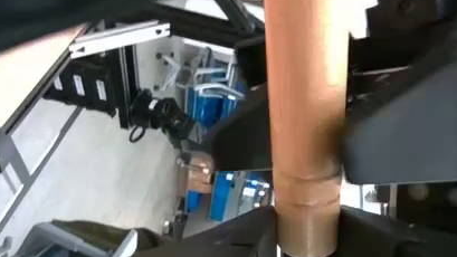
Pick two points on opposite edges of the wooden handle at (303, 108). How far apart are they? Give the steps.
True size ≈ 1.8 cm
Edges: (270, 109), (344, 107)
Size in pixels = √((344 − 270)² + (109 − 107)²) = 74 px
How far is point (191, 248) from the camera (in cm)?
6.5
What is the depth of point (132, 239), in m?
1.235
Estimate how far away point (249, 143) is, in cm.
11.1
